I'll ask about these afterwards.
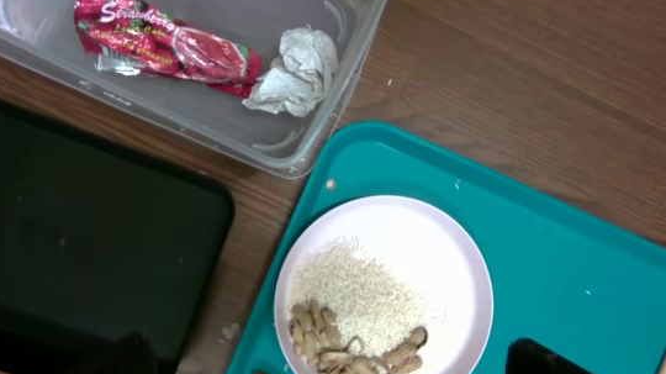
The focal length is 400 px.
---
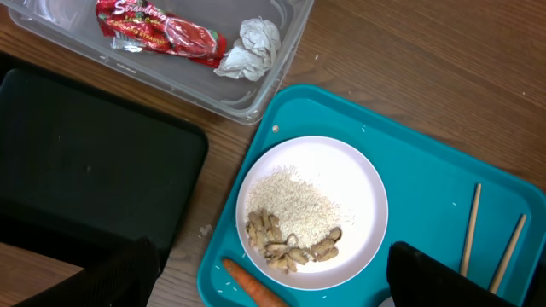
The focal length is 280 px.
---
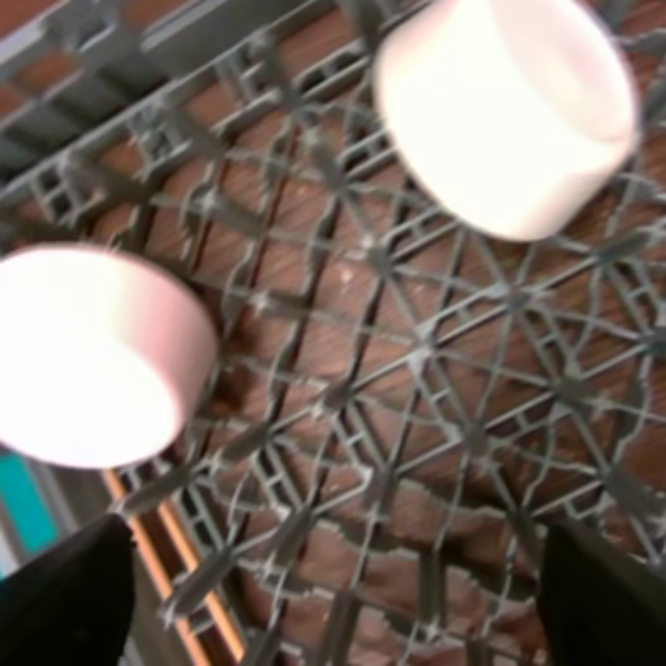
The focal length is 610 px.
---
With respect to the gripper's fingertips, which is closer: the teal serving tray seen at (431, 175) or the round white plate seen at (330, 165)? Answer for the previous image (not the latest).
round white plate
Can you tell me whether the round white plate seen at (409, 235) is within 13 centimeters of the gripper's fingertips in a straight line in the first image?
no
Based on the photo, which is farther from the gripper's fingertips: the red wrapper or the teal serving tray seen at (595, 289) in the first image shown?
teal serving tray
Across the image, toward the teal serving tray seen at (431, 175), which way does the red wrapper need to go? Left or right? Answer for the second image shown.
right
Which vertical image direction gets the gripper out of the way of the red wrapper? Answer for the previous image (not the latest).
down
